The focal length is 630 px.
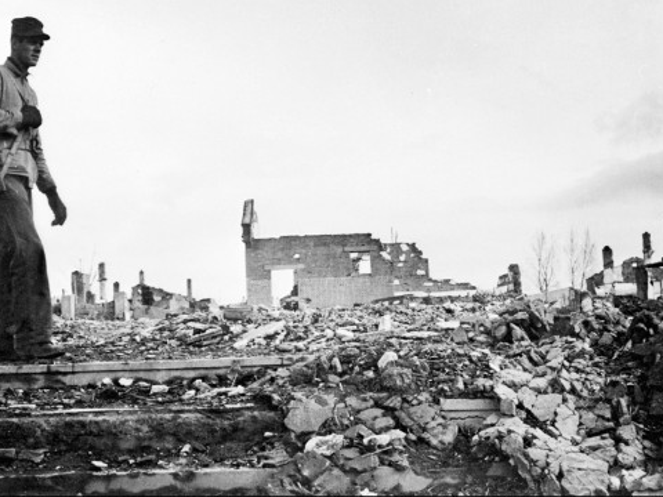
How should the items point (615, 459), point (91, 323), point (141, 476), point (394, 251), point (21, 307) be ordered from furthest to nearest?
point (394, 251) → point (91, 323) → point (21, 307) → point (615, 459) → point (141, 476)

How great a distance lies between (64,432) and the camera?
3397 millimetres

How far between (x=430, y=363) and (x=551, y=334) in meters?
1.54

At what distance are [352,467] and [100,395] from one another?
1.77 meters

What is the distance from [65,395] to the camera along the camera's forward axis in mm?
3996

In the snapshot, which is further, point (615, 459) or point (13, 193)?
point (13, 193)

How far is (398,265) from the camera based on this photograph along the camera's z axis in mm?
32819

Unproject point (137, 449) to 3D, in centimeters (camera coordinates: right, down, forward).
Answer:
(-106, 110, 342)

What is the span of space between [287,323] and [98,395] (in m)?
3.94

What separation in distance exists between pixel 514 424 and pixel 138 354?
3294mm

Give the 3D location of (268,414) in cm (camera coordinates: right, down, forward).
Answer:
(-36, 95, 360)

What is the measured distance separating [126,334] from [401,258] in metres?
26.3

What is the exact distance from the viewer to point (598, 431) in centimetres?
391

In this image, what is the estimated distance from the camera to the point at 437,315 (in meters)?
10.4

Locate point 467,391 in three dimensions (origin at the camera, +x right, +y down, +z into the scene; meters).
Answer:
(0.85, 0.90, 4.01)

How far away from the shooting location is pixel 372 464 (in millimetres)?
3292

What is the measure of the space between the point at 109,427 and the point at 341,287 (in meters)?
26.6

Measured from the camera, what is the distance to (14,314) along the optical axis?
4488 mm

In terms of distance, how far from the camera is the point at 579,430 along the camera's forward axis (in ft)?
12.8

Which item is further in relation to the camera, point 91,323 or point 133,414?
point 91,323

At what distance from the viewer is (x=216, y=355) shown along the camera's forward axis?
5157 mm

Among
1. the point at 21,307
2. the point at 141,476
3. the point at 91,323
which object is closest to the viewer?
the point at 141,476

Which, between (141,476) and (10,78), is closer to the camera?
(141,476)
